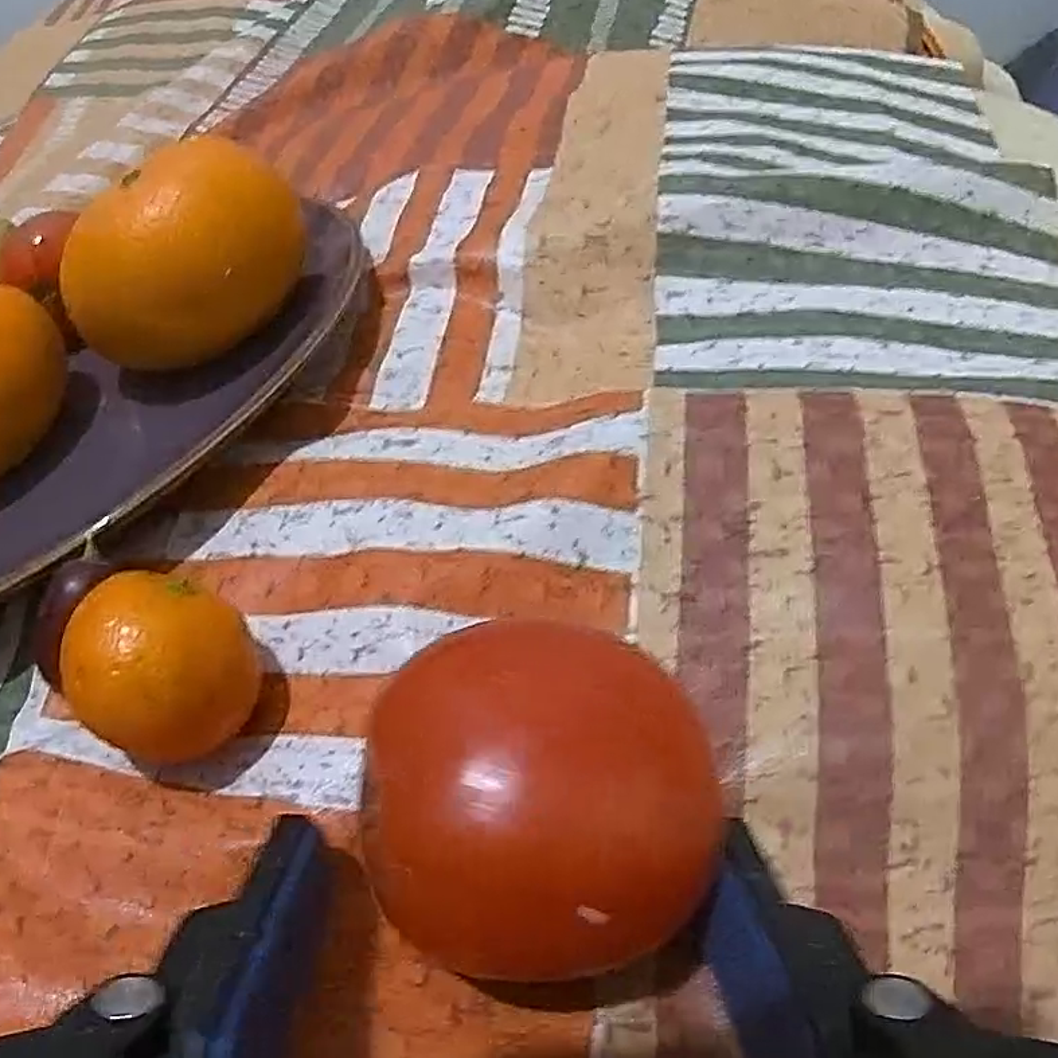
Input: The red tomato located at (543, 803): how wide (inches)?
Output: 2in.
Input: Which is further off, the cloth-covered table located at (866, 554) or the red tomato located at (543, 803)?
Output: The cloth-covered table.
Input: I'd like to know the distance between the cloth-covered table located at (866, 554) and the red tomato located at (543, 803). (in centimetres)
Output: 9cm.
